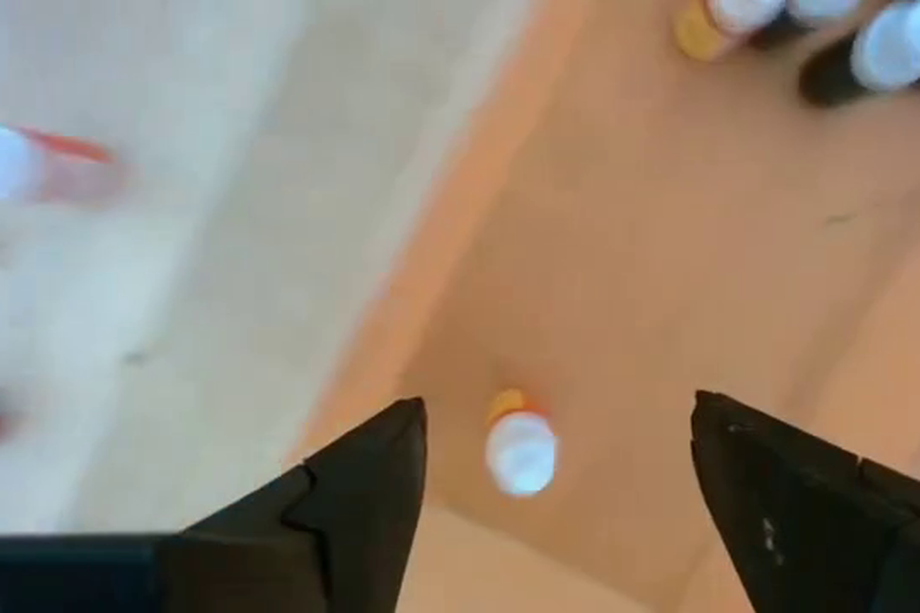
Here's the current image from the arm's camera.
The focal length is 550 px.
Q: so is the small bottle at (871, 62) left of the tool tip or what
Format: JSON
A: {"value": false}
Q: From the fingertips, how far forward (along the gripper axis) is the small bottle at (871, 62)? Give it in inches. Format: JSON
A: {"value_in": 1.7}
